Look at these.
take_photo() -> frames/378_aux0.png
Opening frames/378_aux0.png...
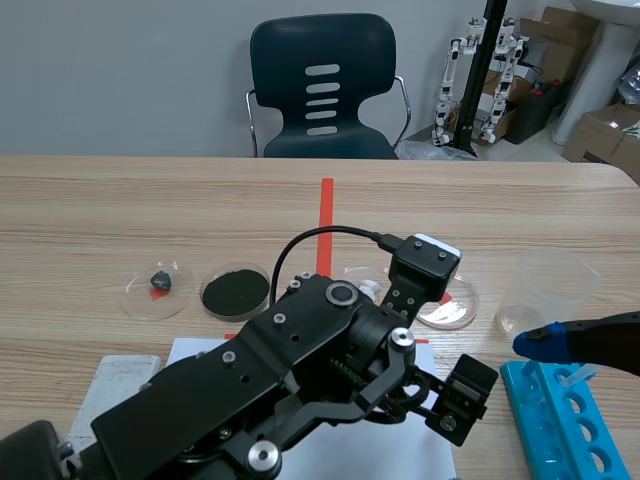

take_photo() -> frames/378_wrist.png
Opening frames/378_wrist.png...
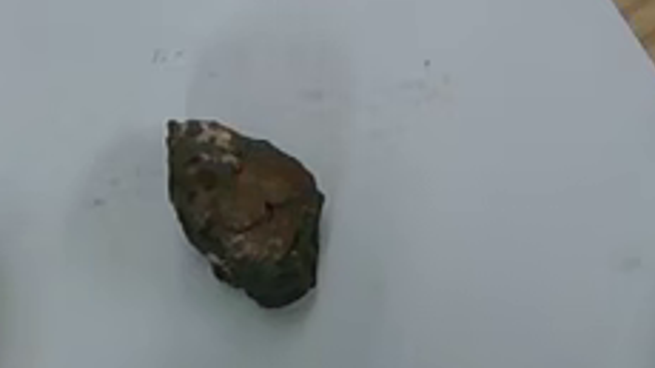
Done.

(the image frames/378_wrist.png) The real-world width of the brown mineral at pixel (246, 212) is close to 1.9 cm.
